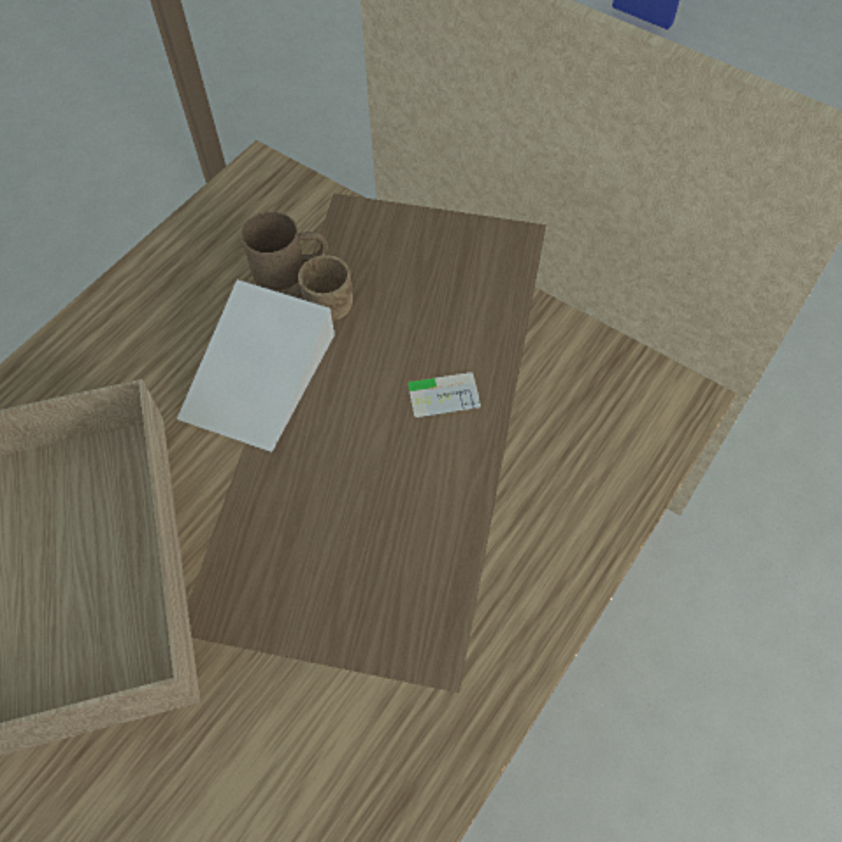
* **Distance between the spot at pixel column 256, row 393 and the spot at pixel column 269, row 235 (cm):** 25.2
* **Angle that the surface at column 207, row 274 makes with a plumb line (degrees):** 90
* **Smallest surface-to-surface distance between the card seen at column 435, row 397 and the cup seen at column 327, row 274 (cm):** 14.0
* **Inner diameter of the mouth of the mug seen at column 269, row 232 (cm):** 7.2
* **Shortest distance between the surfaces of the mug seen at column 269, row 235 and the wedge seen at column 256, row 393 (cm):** 3.7
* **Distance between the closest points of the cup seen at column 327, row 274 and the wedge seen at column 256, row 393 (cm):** 1.3
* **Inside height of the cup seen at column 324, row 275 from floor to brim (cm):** 5.6
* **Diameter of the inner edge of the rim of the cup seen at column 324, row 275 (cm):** 6.1
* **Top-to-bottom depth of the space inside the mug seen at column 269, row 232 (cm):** 7.0
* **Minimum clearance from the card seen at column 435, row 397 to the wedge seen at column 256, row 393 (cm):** 12.1
